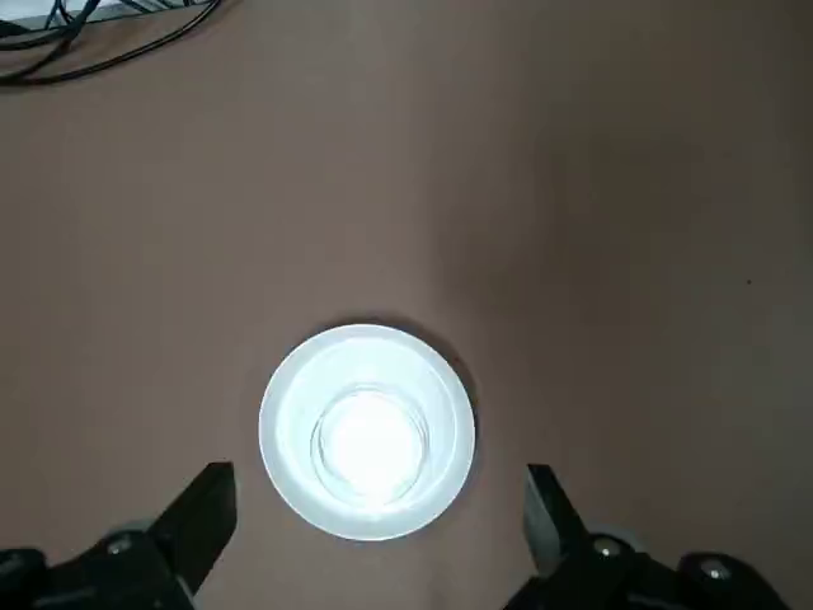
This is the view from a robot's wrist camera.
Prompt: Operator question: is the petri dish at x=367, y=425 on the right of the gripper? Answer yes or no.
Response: no

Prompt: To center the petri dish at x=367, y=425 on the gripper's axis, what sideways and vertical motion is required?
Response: left by 3.2 cm and down by 8.3 cm

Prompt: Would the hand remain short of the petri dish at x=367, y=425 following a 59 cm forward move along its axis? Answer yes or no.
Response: no

